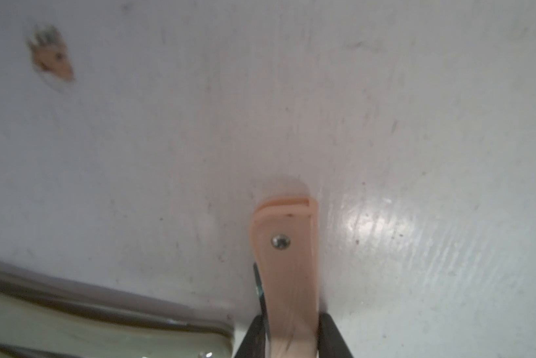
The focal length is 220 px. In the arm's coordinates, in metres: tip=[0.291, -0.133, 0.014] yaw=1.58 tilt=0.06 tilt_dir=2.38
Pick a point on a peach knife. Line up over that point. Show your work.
Peach knife: at (288, 282)
Where the gripper would land: (274, 313)
Gap right in the image ~ 0.004 m
Gap up in the image ~ 0.029 m
Image right, in the arm's axes = (cos(yaw), sin(yaw)) = (cos(1.58), sin(1.58)) = (-0.009, 1.000)
Image up, in the arm's axes = (-sin(yaw), cos(yaw)) = (-1.000, -0.009)
Move = gap right * image right + gap up * image up = 0.004 * (-0.009, 1.000) + 0.029 * (-1.000, -0.009) = (-0.029, 0.004) m
Goal = tip + move = (0.291, -0.133) + (-0.029, 0.004) = (0.262, -0.129) m
Length of the move = sqrt((-0.029)**2 + 0.004**2) = 0.029 m
Lined up already (within 0.02 m)? 0.029 >= 0.02, so no
